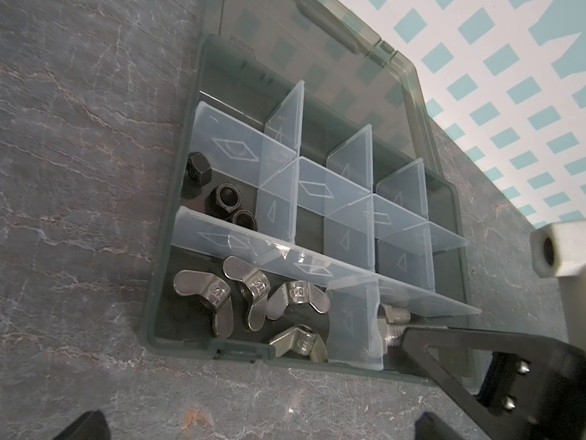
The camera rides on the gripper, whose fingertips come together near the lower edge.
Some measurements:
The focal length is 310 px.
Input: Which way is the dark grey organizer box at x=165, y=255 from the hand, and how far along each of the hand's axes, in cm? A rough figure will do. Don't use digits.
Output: Five centimetres left; two centimetres up; eight centimetres forward
